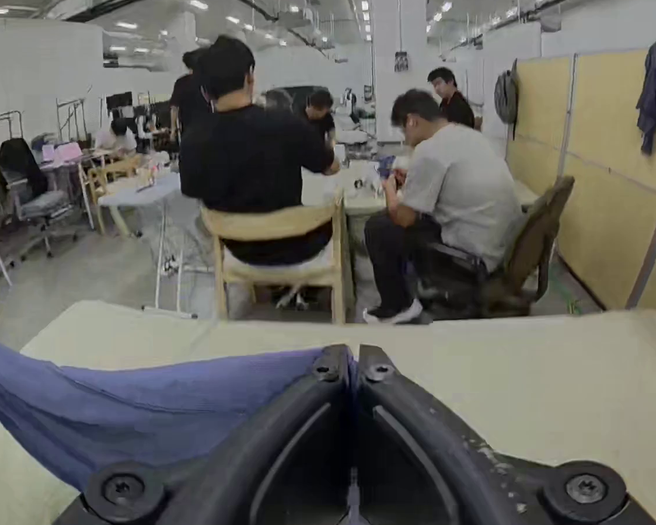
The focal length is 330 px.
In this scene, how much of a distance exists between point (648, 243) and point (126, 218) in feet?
13.239

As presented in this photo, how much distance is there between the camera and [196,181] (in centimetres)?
102.2

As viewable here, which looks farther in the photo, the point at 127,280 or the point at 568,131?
the point at 127,280

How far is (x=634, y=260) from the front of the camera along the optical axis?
3.566 ft

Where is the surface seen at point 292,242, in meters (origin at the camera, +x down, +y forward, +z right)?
(-0.075, 1.241, -0.135)

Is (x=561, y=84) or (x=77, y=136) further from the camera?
(x=77, y=136)

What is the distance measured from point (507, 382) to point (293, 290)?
3.953 feet

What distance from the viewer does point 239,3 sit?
602.0 cm

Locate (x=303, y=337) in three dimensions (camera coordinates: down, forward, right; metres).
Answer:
(0.197, 0.854, -0.066)

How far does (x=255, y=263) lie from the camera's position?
1.314 metres

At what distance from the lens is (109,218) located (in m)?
3.034

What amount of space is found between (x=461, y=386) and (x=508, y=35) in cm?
320.7

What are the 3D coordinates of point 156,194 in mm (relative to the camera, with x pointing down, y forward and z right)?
(-289, 1399, -805)

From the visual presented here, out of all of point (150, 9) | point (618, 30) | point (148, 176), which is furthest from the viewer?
point (150, 9)

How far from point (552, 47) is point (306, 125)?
9859mm

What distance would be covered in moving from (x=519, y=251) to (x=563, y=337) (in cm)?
35.1

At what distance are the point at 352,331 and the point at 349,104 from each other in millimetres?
6218

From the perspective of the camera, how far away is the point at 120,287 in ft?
6.584

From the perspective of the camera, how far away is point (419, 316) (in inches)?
60.24

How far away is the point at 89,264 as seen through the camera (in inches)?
91.08

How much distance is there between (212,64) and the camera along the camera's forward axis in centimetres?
85.3

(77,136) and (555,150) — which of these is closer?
(555,150)

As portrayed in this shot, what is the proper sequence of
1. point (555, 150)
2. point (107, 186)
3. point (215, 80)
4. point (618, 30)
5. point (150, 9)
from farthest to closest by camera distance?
point (150, 9) > point (618, 30) > point (107, 186) > point (555, 150) > point (215, 80)
